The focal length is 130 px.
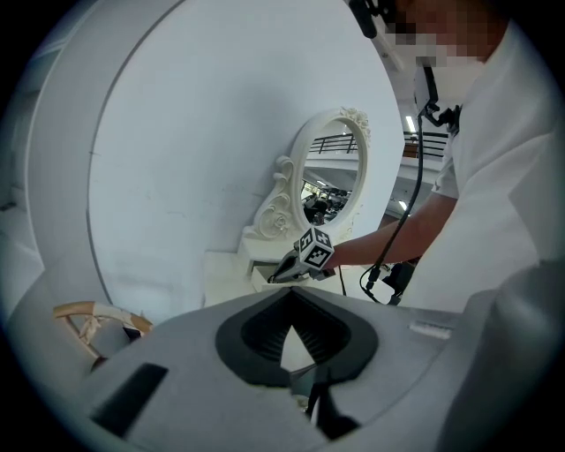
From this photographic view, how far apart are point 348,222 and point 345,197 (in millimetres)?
159

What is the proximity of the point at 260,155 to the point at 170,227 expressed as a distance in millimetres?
421

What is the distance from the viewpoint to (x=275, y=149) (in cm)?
47.1

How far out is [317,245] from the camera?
0.308m

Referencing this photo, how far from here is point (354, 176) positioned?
77.8 centimetres

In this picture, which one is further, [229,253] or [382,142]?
[382,142]

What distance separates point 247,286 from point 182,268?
31.4 cm

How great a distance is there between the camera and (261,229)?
511mm

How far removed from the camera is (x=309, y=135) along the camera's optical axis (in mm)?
452

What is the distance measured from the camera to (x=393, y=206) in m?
4.727

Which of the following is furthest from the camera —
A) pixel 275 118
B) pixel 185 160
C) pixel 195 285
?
pixel 195 285

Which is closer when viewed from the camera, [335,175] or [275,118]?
[275,118]

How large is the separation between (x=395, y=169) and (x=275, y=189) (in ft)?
4.186

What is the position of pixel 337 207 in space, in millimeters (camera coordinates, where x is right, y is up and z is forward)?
(330, 117, 793)

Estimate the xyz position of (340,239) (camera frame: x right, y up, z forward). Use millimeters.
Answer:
(363, -91, 830)

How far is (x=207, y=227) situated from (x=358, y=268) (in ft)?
3.217

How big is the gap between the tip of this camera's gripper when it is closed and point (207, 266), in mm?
421

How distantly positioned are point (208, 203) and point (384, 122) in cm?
120.2

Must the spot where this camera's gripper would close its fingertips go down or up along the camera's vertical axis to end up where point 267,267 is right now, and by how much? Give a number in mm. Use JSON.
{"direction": "down", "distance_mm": 94}

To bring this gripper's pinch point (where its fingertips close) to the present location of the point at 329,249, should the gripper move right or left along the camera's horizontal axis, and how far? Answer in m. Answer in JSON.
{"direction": "right", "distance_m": 0.104}

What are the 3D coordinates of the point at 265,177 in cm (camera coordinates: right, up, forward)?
(-7.5, 18.9, 49.5)

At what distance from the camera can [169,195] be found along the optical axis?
0.359 m

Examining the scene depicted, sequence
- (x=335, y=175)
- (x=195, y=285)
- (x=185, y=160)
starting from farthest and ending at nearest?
(x=335, y=175) > (x=195, y=285) > (x=185, y=160)

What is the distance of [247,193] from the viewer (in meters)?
0.489

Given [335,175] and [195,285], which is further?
[335,175]

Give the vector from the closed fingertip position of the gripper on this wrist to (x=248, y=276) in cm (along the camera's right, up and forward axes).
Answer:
(-13.3, -12.4, 32.6)

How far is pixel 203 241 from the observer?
47.0cm
